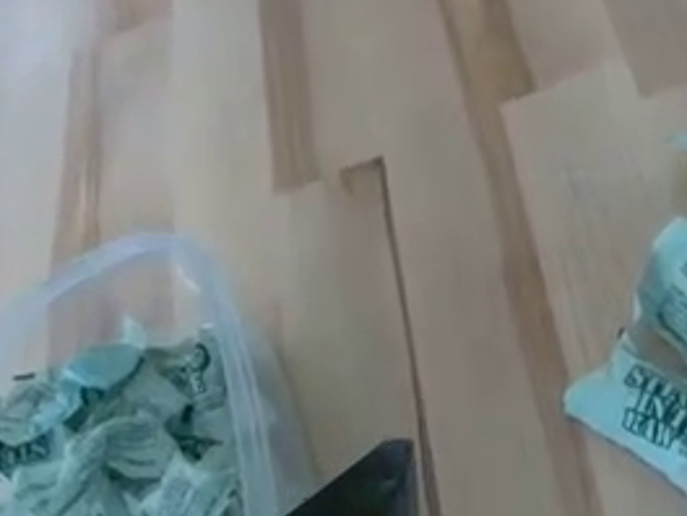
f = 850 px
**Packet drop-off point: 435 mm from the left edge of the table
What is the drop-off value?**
The packet drop-off point is 435 mm from the left edge of the table.

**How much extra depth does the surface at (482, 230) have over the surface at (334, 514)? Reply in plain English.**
From the camera, the surface at (482, 230) is more distant than the surface at (334, 514) by 177 millimetres.

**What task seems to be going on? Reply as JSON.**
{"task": "putting small wrapped packets into a clear plastic container"}

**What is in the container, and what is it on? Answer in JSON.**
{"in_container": "pale wrapped packets with dark printing", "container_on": "light wood surface"}

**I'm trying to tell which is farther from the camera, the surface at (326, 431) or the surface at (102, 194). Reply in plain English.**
Of the two, the surface at (326, 431) and the surface at (102, 194), the farther is the surface at (102, 194).

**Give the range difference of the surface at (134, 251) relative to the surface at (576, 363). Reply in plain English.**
The depth offset of the surface at (134, 251) relative to the surface at (576, 363) is 109 millimetres.

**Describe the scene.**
A clear plastic container holding many pale green-white wrapped packets sits at the lower left on a light wood surface. Another pale packet with dark printing lies at the right edge. A dark gripper tip pokes in from the bottom, and a dark crack runs between the boards.

